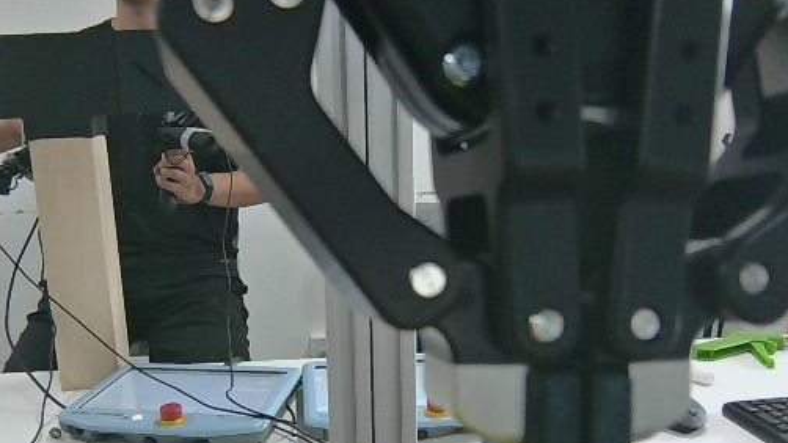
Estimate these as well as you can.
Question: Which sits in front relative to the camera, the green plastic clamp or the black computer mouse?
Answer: black computer mouse

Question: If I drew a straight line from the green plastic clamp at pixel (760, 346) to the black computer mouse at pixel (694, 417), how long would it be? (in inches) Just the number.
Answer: 13.8

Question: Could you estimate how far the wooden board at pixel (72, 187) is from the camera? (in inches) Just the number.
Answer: 43.6

